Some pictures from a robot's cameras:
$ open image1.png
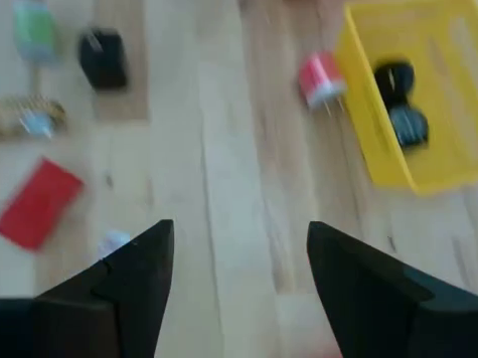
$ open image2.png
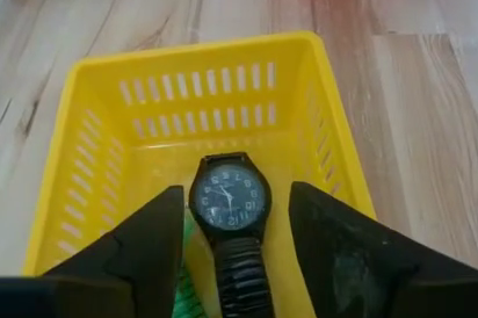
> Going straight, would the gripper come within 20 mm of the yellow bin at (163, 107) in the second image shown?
no
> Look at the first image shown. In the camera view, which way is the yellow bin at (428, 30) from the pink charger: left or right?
right
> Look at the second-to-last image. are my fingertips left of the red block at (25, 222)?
no
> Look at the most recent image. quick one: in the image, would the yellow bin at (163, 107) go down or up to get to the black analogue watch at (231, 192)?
down
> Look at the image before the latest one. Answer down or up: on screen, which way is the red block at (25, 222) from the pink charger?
down
